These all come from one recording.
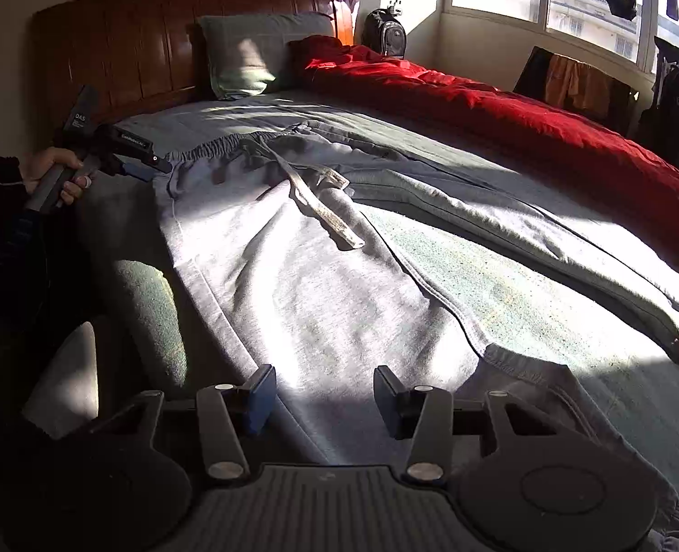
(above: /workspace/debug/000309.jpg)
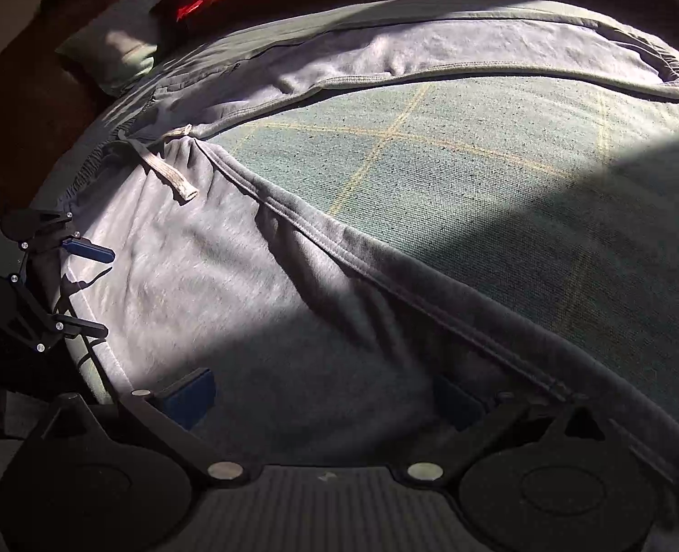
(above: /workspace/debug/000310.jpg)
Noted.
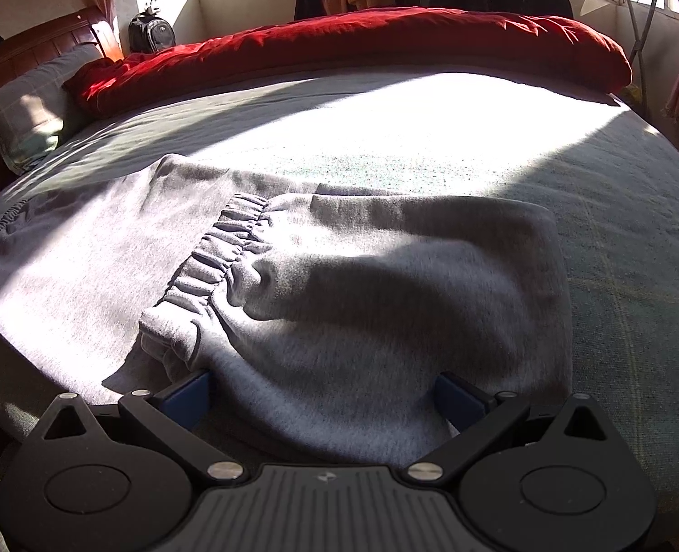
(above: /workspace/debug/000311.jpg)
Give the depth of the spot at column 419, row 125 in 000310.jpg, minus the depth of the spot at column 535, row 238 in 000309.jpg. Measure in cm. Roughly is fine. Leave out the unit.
-18
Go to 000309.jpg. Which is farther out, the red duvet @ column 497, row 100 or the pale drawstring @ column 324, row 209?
red duvet
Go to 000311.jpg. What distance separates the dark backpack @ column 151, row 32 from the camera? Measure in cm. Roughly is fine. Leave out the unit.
127
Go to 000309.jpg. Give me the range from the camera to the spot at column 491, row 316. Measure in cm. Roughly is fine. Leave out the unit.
31
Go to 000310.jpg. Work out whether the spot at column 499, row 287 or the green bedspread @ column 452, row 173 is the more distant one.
green bedspread @ column 452, row 173
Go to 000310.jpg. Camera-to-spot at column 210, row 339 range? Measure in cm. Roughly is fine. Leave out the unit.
22
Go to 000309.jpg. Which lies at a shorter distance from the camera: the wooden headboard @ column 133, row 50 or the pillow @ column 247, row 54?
wooden headboard
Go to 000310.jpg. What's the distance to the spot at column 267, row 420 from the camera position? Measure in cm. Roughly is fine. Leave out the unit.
18
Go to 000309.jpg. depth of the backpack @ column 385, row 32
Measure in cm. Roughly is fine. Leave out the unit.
159
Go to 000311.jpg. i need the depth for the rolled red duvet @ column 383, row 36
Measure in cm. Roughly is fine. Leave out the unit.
63
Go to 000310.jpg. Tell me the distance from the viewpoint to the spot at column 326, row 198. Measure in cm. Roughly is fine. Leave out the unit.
24
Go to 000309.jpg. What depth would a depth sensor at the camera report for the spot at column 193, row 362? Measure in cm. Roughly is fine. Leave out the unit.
26
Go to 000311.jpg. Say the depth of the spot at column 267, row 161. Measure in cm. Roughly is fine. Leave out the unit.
32
